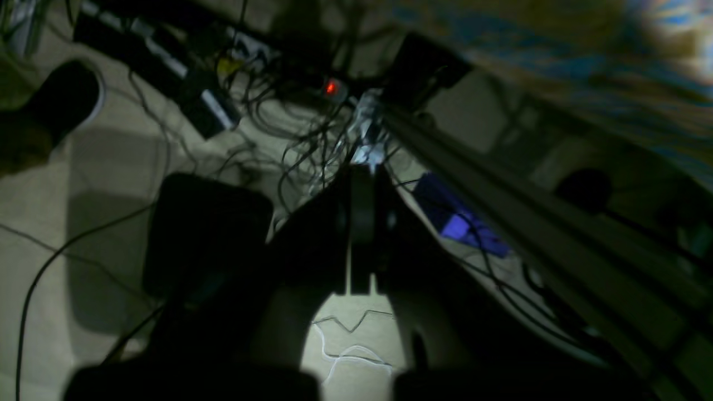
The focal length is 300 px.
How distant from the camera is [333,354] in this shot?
0.86m

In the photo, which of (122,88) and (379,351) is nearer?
(122,88)

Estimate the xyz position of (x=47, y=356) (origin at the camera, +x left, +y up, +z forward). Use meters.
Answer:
(0.794, -0.387, 0.747)

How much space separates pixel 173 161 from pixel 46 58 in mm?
259

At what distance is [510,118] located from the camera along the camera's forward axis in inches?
24.98

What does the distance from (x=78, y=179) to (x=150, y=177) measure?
141mm

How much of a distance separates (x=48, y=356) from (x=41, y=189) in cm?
46.2

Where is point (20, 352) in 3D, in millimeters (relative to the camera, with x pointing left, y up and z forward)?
(853, -374, 735)

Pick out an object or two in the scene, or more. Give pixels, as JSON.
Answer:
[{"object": "red indicator light", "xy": [331, 87]}]

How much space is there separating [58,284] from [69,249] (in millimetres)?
105

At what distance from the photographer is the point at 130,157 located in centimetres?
59.8

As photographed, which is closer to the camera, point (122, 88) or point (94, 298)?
point (122, 88)

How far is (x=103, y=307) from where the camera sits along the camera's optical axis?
0.71 meters

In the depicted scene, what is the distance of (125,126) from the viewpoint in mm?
576

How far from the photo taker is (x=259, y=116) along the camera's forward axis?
0.59 metres

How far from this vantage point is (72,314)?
70.8cm

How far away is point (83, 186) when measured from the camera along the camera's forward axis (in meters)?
0.61
